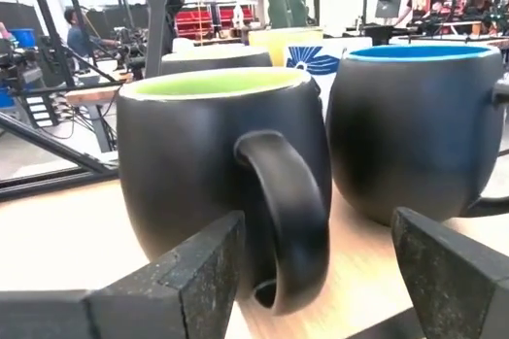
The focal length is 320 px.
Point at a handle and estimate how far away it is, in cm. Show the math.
Location: (266, 153)
Edges: (273, 131), (299, 308)
Size in the image = sqrt((299 - 273)^2 + (308 - 131)^2) = 179 px
Actual size ≈ 5.7 cm
Depth = focal length * actual size / size in the image = 320 * 5.7 / 179 = 10.2 cm
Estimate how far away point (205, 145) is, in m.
0.105
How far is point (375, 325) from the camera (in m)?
0.134
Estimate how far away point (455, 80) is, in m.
0.148
